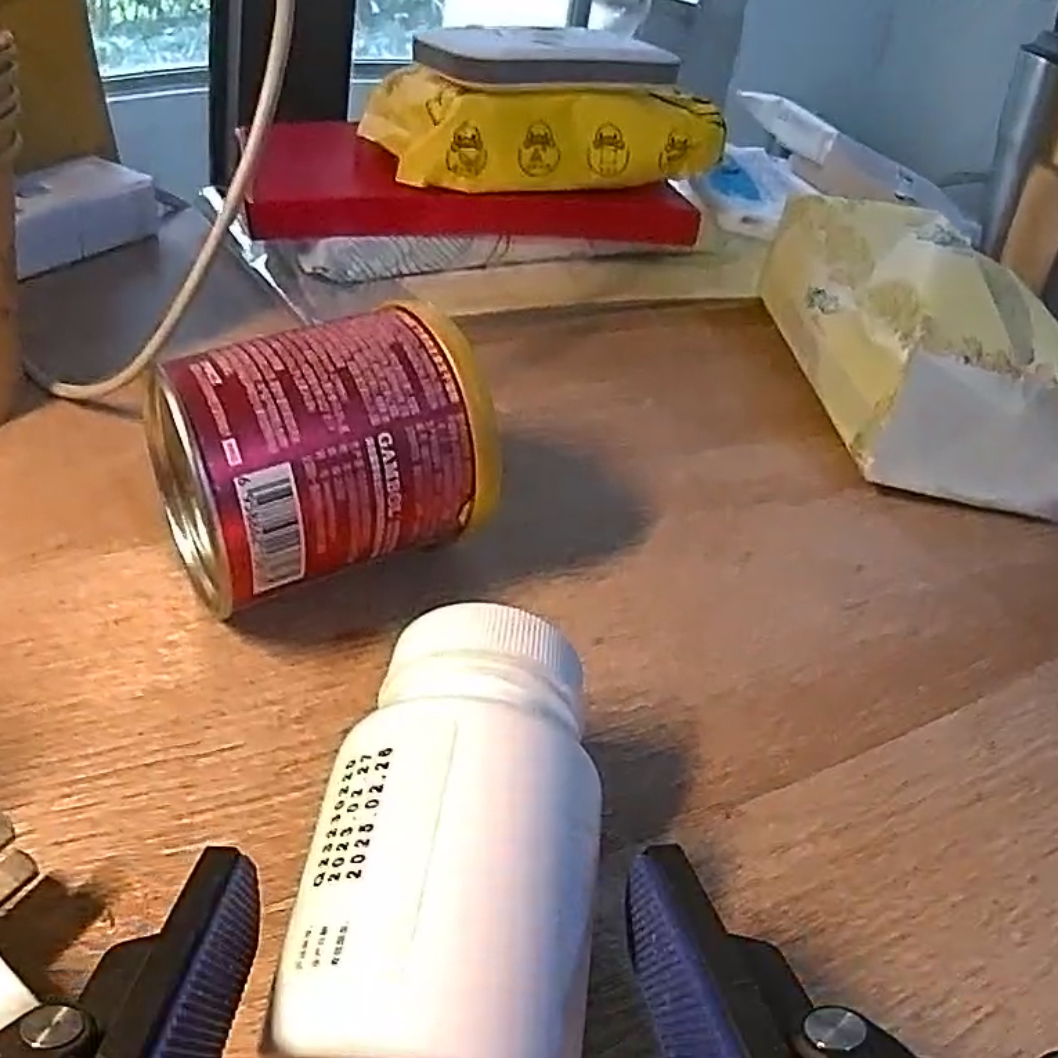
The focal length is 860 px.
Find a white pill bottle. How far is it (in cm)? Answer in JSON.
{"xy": [448, 898], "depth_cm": 10.1}
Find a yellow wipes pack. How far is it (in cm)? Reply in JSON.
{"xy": [538, 137], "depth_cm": 27.3}
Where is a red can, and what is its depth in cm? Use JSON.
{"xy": [324, 462], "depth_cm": 15.4}
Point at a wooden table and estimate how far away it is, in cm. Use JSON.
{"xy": [939, 787], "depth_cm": 16.6}
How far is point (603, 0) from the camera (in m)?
1.693
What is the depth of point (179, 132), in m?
1.578
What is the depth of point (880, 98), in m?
1.712
